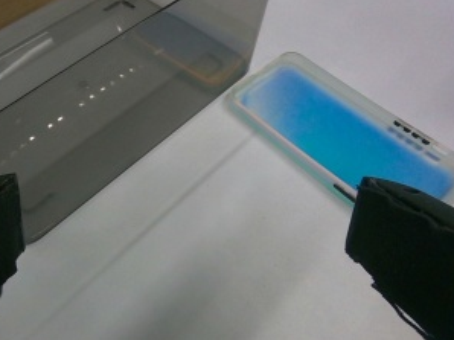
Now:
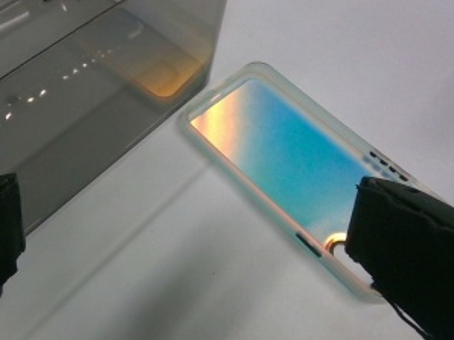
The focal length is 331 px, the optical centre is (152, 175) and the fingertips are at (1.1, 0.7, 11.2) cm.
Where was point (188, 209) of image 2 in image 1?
[235, 170]
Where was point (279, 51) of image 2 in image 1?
[309, 43]
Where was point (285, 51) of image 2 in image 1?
[314, 43]
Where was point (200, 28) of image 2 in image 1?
[241, 28]
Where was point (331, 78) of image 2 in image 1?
[356, 64]
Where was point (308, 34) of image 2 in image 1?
[333, 29]
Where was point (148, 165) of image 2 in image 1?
[201, 135]
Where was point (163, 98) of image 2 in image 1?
[210, 83]
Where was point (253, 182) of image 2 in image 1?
[294, 145]
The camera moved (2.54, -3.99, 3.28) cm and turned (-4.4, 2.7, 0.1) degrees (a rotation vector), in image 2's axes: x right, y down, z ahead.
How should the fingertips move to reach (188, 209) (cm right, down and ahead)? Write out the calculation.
Match in image 1: (235, 170)
Lens distortion: small
With the camera's turn undone = (235, 170) rotated by (4.4, -2.7, -0.1) degrees = (219, 145)
Parallax in y = 145 - 209 = -64 px
Pixels from centre = 145 - 175 = -30 px
Depth = (focal length * move down - pixels from centre * move ahead) / parallax = (331 * (-3.99) - (-30) * 3.28) / (-64) = (-1320.69 - (-98.4)) / (-64) = -1222.29 / (-64) = 19.1 cm
Right of the camera = (x - centre x) * depth / focal length = (188 - 152) * 19.1 / 331 = 2.1 cm
Down from the camera = (y - centre y) * depth / focal length = (209 - 175) * 19.1 / 331 = 2.0 cm
From the fingertips = (right, down, depth) - fingertips = (2.1, 2.0, 19.1) - (1.1, 0.7, 11.2) = (1.0, 1.3, 7.9) cm
Between the fingers? no
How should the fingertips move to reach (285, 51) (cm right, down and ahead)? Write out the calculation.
Match in image 1: (314, 43)
Lens distortion: small
With the camera's turn undone = (314, 43) rotated by (4.4, -2.7, -0.1) degrees = (300, 16)
Parallax in y = 16 - 51 = -35 px
Pixels from centre = 16 - 175 = -159 px
Depth = (focal length * move down - pixels from centre * move ahead) / parallax = (331 * (-3.99) - (-159) * 3.28) / (-35) = (-1320.69 - (-521.52)) / (-35) = -799.17 / (-35) = 22.8 cm
Right of the camera ~ 9.3 cm
Down from the camera ~ -8.6 cm
From the fingertips = (right, down, depth) - fingertips = (9.3, -8.6, 22.8) - (1.1, 0.7, 11.2) = (8.2, -9.3, 11.6) cm
Between the fingers? no
